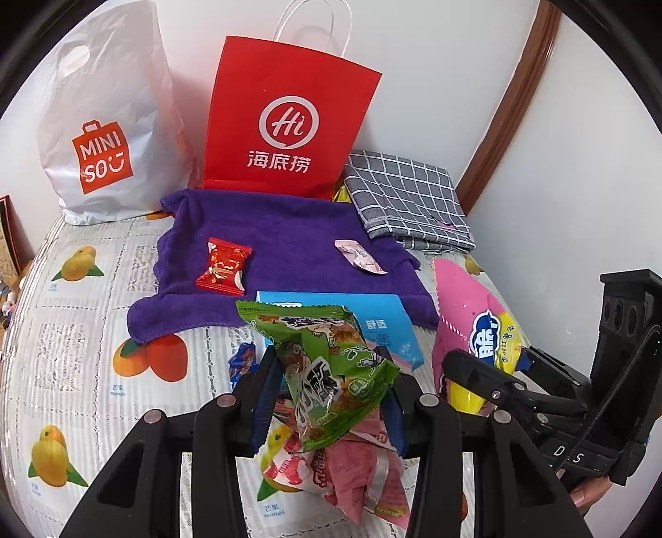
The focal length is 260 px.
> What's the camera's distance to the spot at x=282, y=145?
Roughly 32.7 cm.
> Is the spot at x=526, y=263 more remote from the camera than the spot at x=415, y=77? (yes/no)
Yes.
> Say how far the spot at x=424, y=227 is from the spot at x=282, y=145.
Roughly 29.3 cm.
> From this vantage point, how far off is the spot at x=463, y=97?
Roughly 43.5 cm.
